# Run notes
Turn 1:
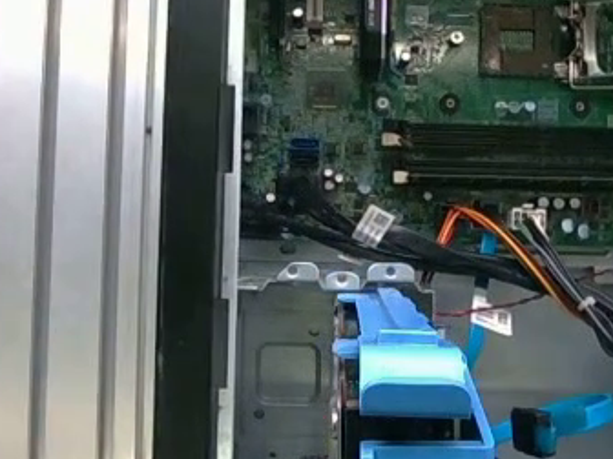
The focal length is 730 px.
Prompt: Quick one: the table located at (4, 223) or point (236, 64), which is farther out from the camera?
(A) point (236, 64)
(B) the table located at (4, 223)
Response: B

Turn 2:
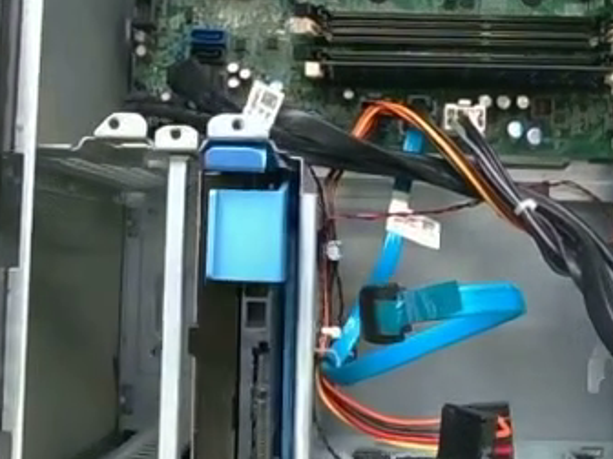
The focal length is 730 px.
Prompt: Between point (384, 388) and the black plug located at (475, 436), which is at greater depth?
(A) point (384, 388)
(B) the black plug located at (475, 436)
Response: A

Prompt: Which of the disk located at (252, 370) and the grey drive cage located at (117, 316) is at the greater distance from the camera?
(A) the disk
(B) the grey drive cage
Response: B

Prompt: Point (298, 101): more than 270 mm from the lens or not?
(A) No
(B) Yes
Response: B

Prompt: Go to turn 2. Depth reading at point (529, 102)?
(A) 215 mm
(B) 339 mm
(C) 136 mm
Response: B

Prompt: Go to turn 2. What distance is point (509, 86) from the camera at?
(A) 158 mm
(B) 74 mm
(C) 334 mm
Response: C

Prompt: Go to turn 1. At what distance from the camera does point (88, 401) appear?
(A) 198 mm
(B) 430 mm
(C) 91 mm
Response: B

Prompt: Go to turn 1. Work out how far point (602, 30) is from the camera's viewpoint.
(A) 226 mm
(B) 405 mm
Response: B

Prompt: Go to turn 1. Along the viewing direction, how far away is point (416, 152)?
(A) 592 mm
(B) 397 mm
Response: B

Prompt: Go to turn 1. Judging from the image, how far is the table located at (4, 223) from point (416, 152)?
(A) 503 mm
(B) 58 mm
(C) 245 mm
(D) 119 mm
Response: C

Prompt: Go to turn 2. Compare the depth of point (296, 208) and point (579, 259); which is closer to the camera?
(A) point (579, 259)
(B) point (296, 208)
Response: B

